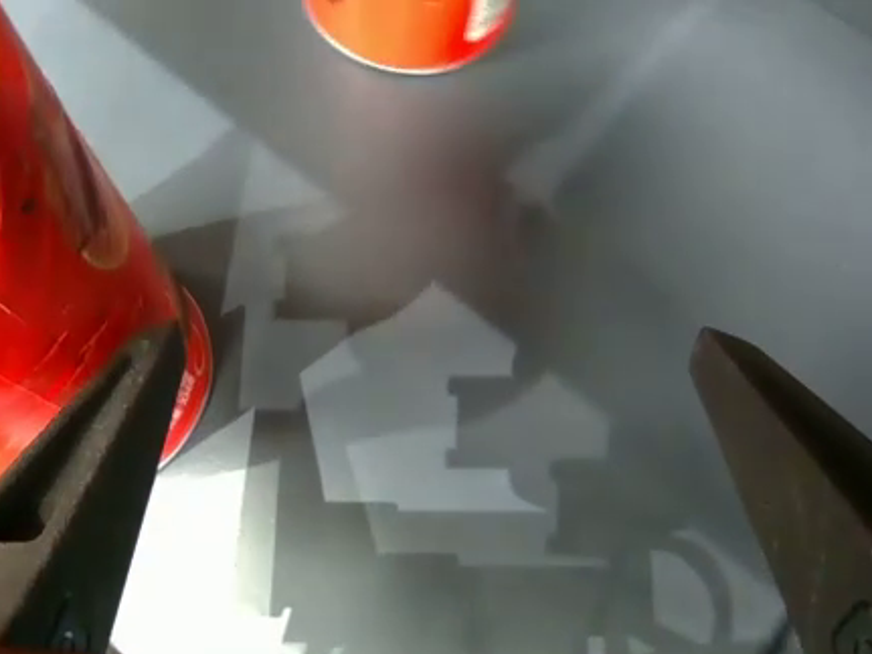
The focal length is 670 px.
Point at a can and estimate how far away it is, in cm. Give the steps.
Pixel: (409, 37)
Edges: (324, 37), (498, 37)
Span in pixels = 498 - 324 = 174 px
Actual span: about 5.9 cm
Distance = focal length * actual span / span in pixels = 670 * 5.9 / 174 = 22.7 cm
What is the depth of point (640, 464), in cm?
18.9
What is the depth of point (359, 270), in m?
0.207
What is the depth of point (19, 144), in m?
0.087
